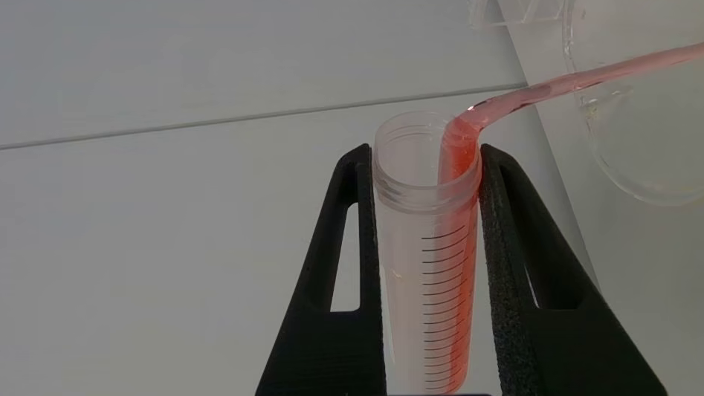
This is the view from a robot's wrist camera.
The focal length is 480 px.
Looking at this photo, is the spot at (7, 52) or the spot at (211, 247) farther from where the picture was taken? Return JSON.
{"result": "spot at (7, 52)"}
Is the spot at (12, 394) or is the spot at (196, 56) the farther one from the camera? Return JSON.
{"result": "spot at (196, 56)"}
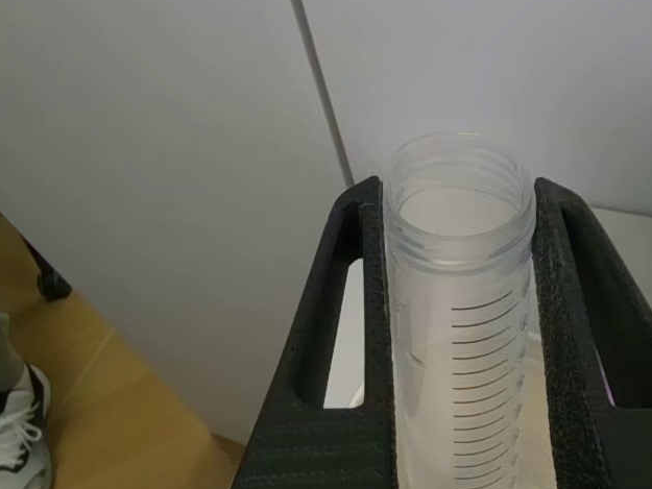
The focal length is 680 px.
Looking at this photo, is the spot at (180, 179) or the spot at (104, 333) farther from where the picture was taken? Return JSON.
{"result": "spot at (104, 333)"}
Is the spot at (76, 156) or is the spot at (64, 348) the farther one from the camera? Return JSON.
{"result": "spot at (64, 348)"}
